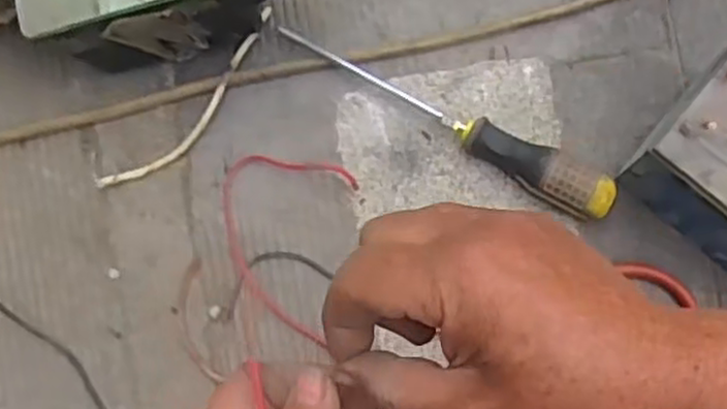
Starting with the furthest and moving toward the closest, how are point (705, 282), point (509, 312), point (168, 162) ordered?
point (168, 162) > point (705, 282) > point (509, 312)

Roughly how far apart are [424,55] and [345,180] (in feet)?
0.34

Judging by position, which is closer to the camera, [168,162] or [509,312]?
[509,312]

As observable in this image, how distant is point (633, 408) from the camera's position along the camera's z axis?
0.22m

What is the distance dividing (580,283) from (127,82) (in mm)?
421

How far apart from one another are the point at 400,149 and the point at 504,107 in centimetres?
7.9

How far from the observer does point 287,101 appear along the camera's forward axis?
21.98 inches

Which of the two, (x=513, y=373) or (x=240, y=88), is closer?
(x=513, y=373)

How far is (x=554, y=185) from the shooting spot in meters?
0.49

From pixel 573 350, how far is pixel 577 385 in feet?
0.04

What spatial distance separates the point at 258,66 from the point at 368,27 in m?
0.08

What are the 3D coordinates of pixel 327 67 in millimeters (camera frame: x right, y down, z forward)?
(-22, -94, 554)

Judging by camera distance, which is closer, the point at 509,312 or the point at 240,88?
the point at 509,312

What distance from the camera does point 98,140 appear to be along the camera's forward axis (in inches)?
22.53

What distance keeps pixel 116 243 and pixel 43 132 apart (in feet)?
0.32

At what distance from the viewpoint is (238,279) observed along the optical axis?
54.5 cm

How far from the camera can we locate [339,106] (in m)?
0.55

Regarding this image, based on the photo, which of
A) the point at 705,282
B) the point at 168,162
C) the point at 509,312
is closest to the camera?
the point at 509,312

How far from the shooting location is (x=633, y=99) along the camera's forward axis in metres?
0.53

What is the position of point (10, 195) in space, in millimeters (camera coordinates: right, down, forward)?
(-242, -3, 573)

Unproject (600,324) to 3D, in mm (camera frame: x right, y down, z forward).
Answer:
(74, 37, 227)

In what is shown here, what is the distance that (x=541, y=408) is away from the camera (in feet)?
0.74

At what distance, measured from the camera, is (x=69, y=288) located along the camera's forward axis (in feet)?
1.83
